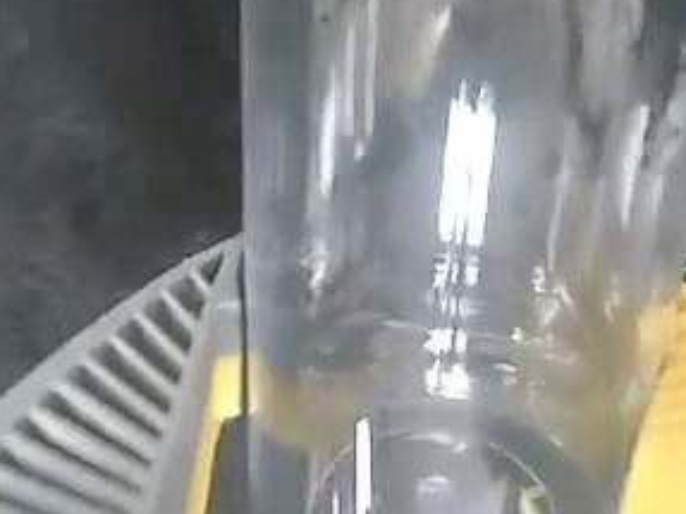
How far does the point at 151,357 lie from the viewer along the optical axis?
113mm

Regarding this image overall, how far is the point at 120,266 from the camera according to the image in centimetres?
13.7

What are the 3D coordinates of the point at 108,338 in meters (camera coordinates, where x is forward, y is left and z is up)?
(0.113, 0.024, -0.008)

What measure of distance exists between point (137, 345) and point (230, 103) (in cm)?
3.0

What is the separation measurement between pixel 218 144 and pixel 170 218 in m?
0.012

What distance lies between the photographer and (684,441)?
0.331 feet

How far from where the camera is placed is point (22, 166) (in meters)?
0.130

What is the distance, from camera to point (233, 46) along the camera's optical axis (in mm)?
121

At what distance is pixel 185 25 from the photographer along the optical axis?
0.120 m

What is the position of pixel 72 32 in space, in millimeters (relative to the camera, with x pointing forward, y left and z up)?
(121, 30, 25)

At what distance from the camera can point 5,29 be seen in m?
0.121

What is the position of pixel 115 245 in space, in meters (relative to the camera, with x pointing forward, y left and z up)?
(0.136, 0.028, 0.002)

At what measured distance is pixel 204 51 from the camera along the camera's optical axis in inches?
4.79

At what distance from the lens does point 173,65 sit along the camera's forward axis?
123 millimetres

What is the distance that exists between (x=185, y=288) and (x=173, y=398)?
0.019 meters
